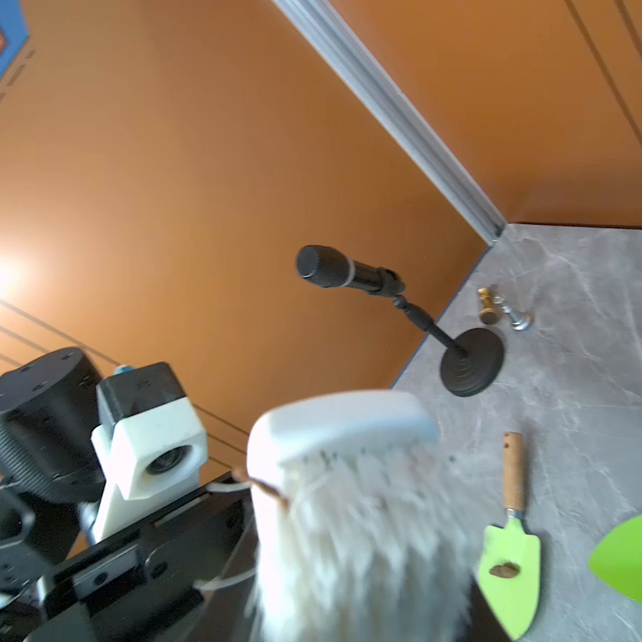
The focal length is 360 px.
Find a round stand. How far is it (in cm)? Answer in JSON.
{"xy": [469, 373], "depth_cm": 56.6}
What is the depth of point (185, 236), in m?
0.601
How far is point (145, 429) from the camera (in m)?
0.150
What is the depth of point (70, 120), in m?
0.518
